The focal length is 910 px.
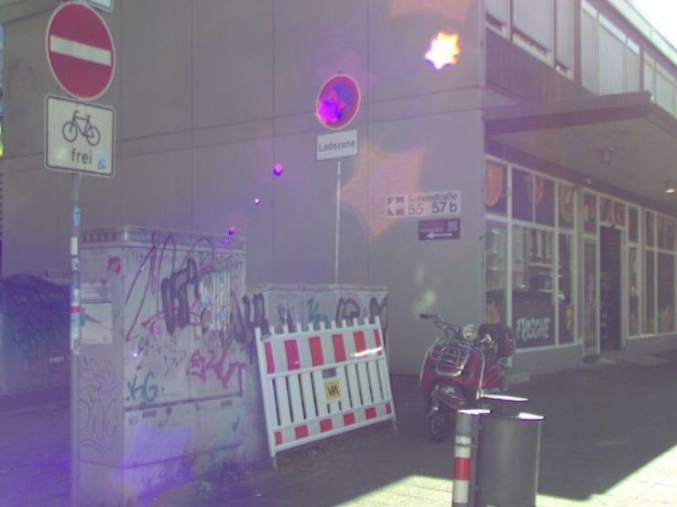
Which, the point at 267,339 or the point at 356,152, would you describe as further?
the point at 356,152

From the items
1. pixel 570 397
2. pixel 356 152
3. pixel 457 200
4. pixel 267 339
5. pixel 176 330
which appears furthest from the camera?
pixel 457 200

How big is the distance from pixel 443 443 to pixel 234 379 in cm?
237

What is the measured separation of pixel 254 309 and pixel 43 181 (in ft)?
37.3

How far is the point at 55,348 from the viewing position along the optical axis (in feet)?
35.3

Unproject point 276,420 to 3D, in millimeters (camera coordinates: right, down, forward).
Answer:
(-494, 1272, 7168)

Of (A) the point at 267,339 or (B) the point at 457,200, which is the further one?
(B) the point at 457,200

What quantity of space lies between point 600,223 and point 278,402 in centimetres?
1225

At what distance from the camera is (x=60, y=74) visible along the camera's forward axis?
5.34 meters

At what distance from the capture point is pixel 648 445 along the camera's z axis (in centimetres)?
869

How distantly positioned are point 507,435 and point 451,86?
575 centimetres

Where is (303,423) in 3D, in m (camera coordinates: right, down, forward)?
(-0.30, 1.36, 7.54)

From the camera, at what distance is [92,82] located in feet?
18.3

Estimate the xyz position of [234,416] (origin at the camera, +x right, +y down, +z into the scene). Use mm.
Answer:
(-795, 1205, 6862)

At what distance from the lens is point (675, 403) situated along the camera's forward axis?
11657 mm

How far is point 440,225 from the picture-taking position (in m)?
13.2

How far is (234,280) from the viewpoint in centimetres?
692

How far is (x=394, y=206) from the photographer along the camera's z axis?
13561 millimetres

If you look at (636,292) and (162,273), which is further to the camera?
(636,292)

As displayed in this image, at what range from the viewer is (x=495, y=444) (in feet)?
27.9

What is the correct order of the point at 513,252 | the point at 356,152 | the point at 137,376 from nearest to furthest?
the point at 137,376
the point at 356,152
the point at 513,252

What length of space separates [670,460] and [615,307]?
13084 millimetres

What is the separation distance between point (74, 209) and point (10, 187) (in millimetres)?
1908
